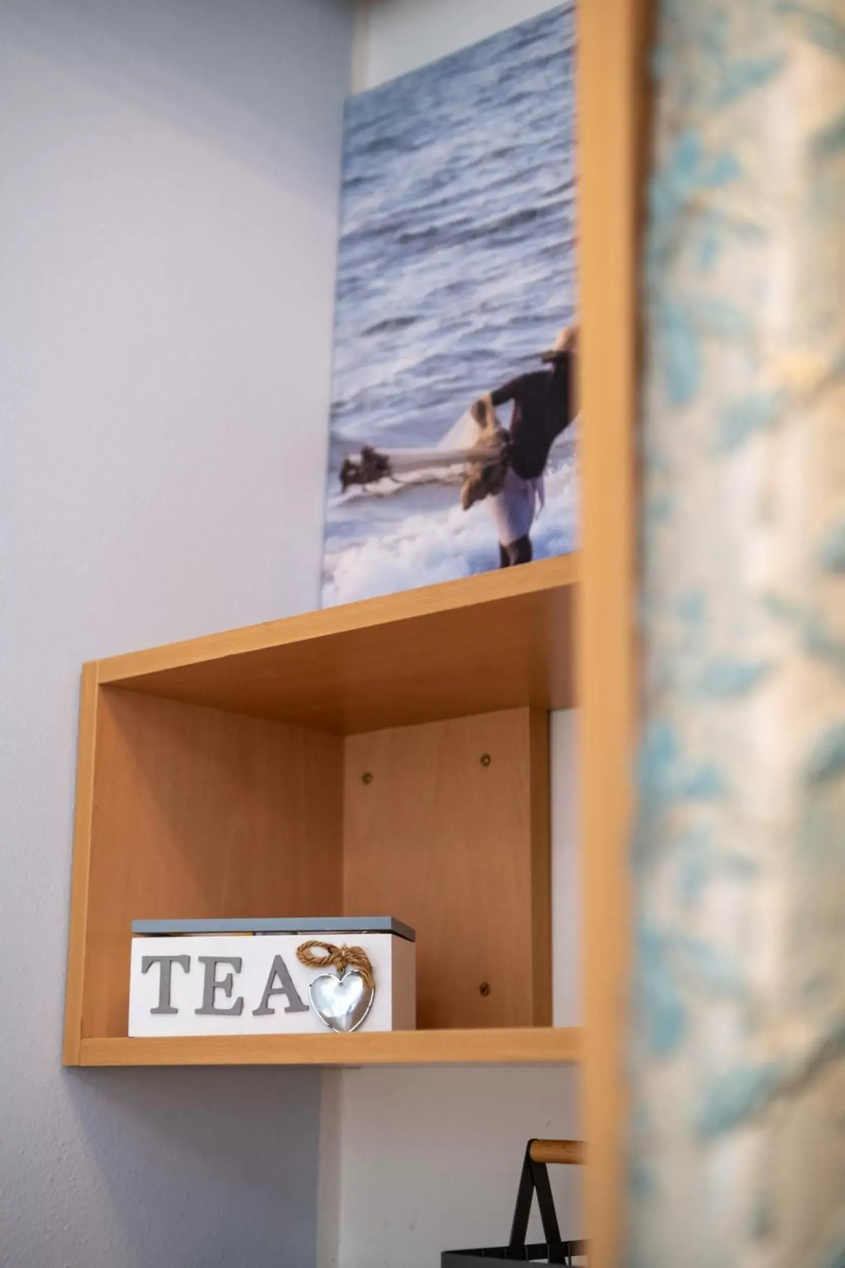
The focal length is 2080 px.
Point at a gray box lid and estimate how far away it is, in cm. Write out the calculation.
Location: (277, 926)
Edge pixels: (132, 926), (408, 926)
Size in pixels = 408 - 132 = 276 px
Actual size: about 21.7 cm
Depth = focal length * actual size / size in pixels = 2080 * 21.7 / 276 = 163.5 cm
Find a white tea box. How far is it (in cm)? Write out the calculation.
Location: (271, 978)
Edge pixels: (129, 980), (413, 973)
Size in pixels = sqrt((413 - 129)^2 + (980 - 973)^2) = 284 px
Actual size: about 22.3 cm
Depth = focal length * actual size / size in pixels = 2080 * 22.3 / 284 = 163.3 cm
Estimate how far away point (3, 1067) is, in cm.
167.5
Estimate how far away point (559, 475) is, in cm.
191.0
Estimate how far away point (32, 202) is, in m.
1.827
